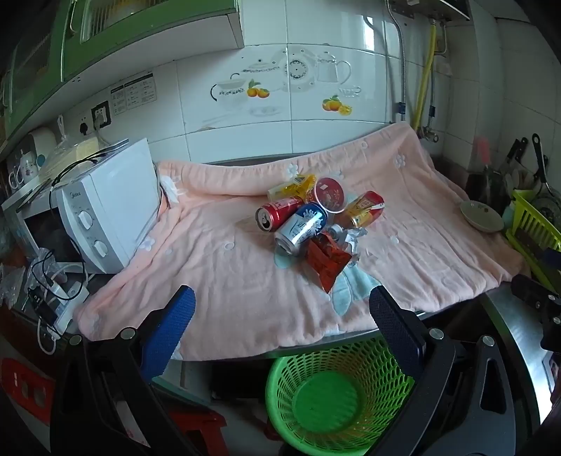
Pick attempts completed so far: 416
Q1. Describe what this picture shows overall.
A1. A kitchen counter is covered with a pink blanket, and a small pile of drink cans and crumpled wrappers sits on it. A white microwave stands on the left, and a green basket is below the front of the counter. Dark gripper fingers reach in from the bottom of the view.

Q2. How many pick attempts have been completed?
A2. 416 pick attempts

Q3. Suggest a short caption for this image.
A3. Cans and wrappers on a blanket-covered kitchen counter

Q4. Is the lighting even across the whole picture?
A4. No, the lower edges are much darker.

Q5. Please tell me the depth of point (x=305, y=42) as seen from the camera. Give it in cm. Answer in a sentence.
A5. I'd say 45.7 centimetres.

